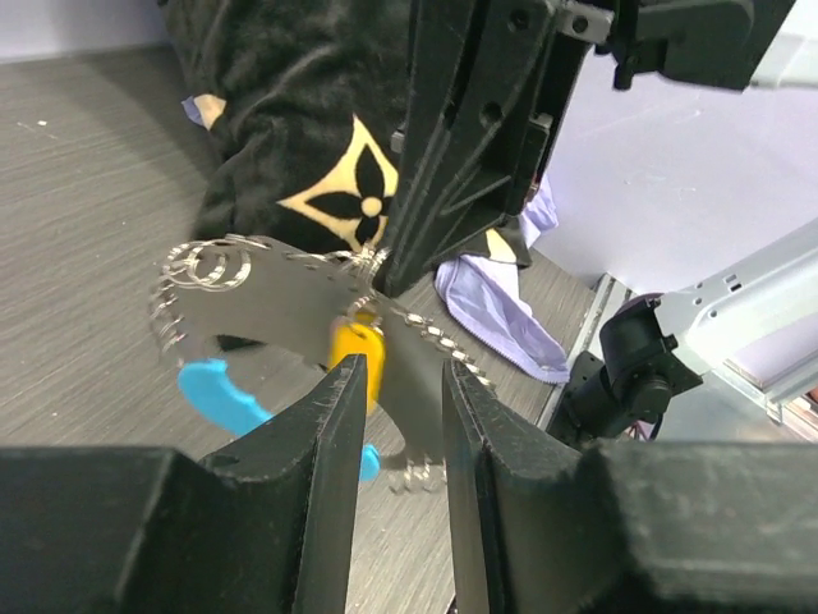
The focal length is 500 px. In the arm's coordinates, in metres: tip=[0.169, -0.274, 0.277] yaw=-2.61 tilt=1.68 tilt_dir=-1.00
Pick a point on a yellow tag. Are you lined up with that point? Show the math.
Yellow tag: at (353, 338)
Where the gripper would land if lowered vertically: (255, 609)
Error right in the picture ≈ -0.006 m (as if seen from straight overhead; perspective puts the point's pixel right of the landing spot)
Error up in the picture ≈ 0.044 m
Picture right, in the arm's axes = (cos(yaw), sin(yaw)) = (cos(-2.61), sin(-2.61)) = (-0.862, -0.507)
Picture up, in the arm's axes = (-sin(yaw), cos(yaw)) = (0.507, -0.862)
Move = error right × picture right + error up × picture up = -0.006 × (-0.862, -0.507) + 0.044 × (0.507, -0.862) = (0.027, -0.035) m
Target = tip + move = (0.169, -0.274) + (0.027, -0.035) = (0.196, -0.309) m
Length of the move = √(0.027² + (-0.035)²) = 0.044 m
Lined up (within 0.02 m)? 0.044 ≥ 0.02, so no
